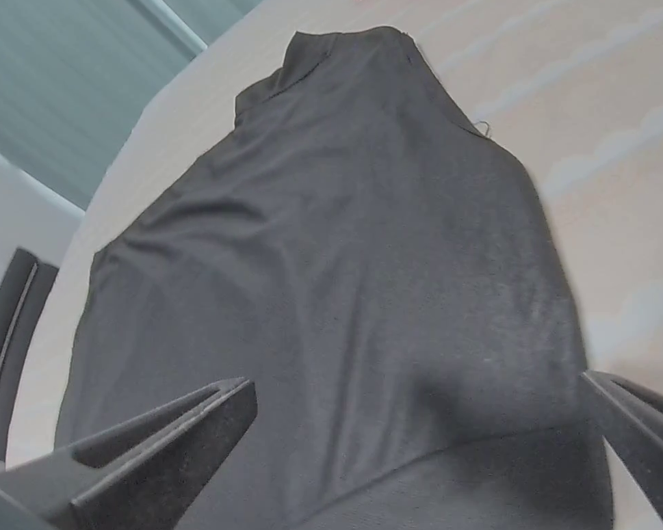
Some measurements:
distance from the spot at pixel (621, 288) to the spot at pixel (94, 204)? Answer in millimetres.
1295
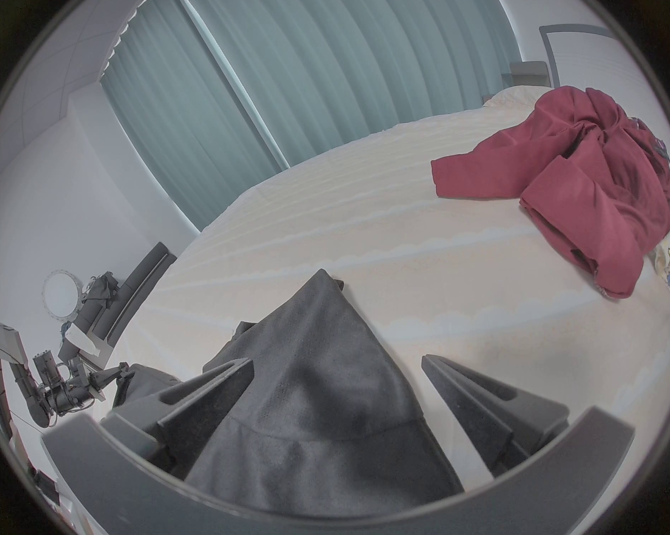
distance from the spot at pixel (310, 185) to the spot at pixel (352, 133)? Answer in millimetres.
883
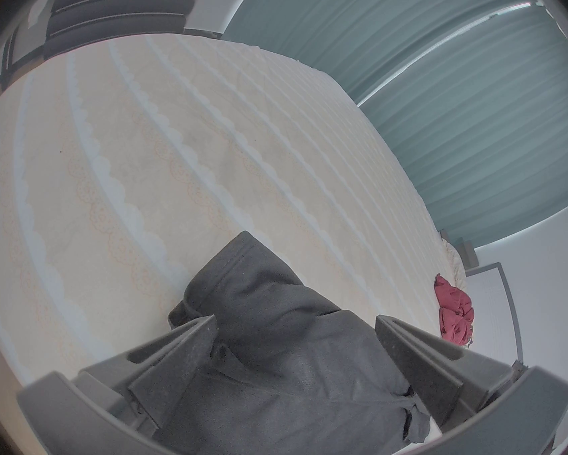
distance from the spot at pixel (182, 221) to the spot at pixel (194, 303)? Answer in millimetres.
66
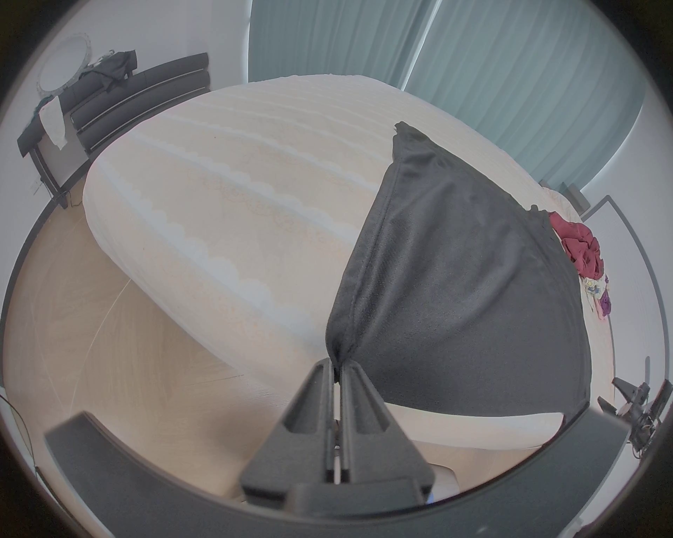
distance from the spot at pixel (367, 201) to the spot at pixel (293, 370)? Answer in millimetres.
157
